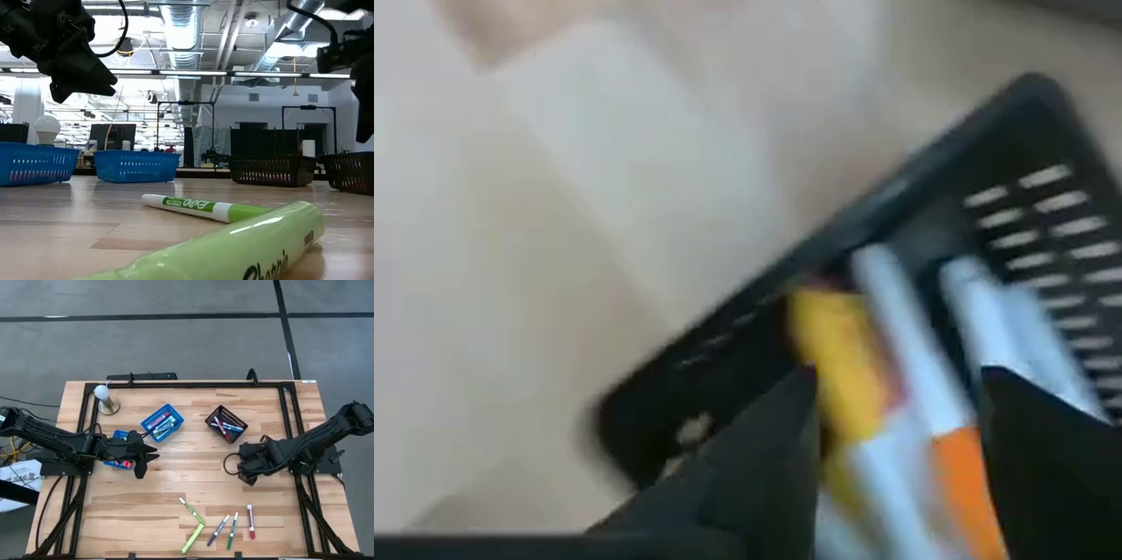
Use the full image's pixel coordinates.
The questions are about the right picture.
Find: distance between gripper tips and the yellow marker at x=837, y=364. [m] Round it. 0.04
